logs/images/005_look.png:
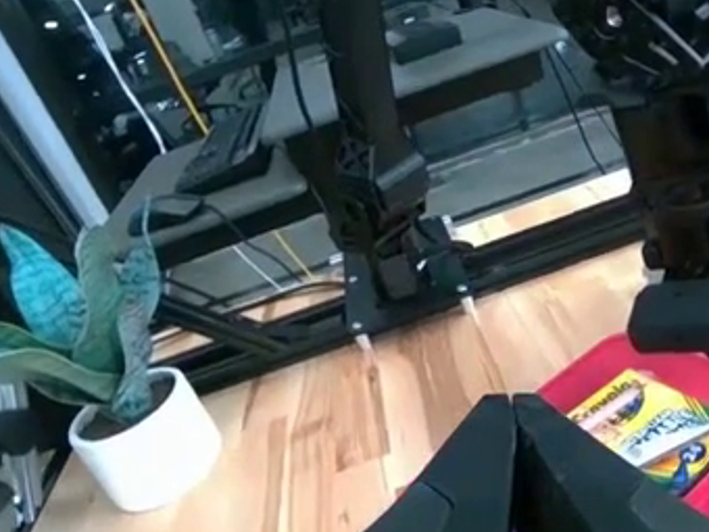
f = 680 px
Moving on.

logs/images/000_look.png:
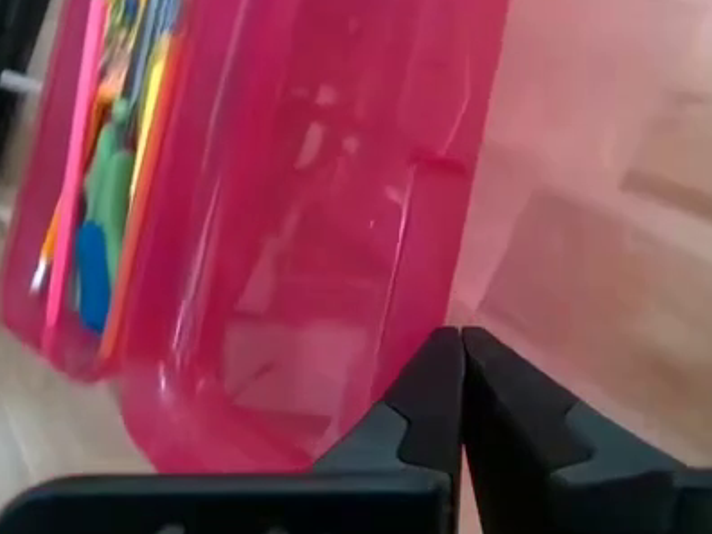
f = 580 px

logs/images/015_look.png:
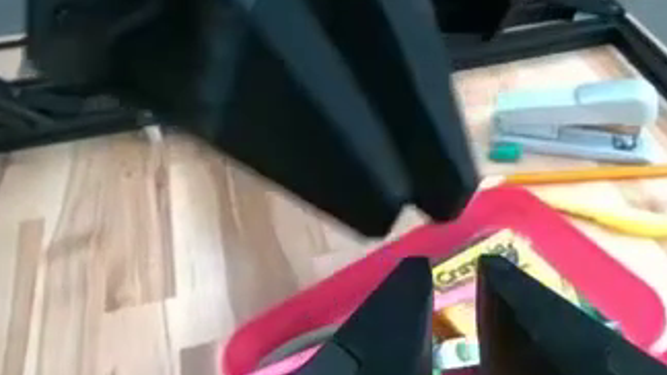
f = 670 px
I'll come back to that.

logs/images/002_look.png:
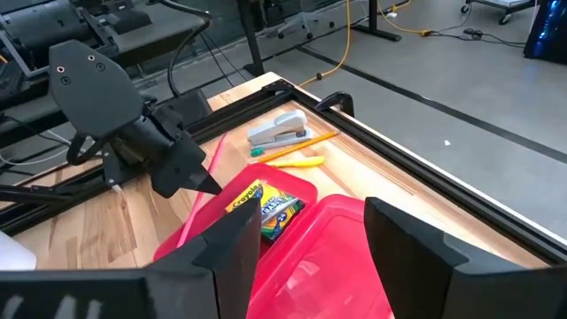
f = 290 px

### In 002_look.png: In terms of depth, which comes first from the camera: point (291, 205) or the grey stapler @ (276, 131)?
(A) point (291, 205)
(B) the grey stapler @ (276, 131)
A

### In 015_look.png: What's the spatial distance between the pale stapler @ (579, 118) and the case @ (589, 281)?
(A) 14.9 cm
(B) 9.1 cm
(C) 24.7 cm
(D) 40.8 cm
A

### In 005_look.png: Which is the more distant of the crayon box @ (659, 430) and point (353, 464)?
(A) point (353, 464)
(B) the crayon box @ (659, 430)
A

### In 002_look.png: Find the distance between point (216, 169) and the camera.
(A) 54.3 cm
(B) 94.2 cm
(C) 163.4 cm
A

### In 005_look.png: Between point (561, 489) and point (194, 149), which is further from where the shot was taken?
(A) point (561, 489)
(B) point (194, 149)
B

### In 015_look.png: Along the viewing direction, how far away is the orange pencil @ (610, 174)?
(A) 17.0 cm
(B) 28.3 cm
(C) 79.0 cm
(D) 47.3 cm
D

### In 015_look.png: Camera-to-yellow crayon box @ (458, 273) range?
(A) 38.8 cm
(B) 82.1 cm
A

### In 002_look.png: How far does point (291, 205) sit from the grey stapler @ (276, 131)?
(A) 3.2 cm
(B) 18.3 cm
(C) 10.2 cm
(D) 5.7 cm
B

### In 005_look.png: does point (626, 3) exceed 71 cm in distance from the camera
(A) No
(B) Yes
A

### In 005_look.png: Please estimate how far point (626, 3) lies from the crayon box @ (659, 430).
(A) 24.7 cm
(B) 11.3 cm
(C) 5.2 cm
A

